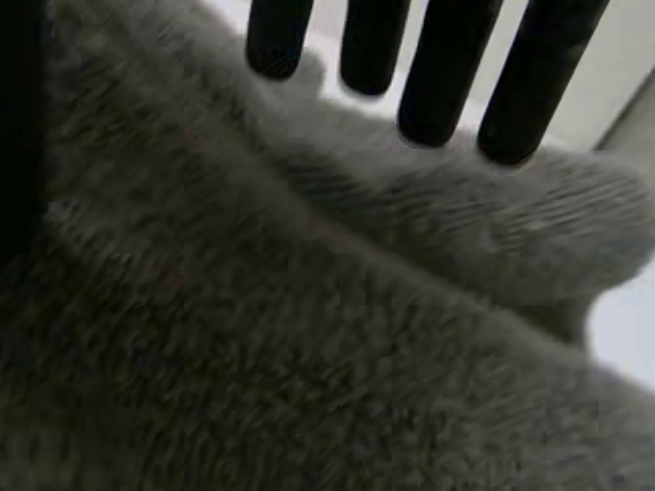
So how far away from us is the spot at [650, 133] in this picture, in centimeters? The spot at [650, 133] sits about 78.6 cm away.
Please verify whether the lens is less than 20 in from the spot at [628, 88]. No
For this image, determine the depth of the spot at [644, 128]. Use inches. Roughly 31.4 in from the viewpoint.
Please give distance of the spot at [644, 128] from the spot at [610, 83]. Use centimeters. Straight line: 7.0 cm.
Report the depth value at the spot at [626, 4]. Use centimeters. It's roughly 73.7 cm from the lens.
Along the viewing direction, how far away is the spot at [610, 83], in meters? Maybe 0.788 m.
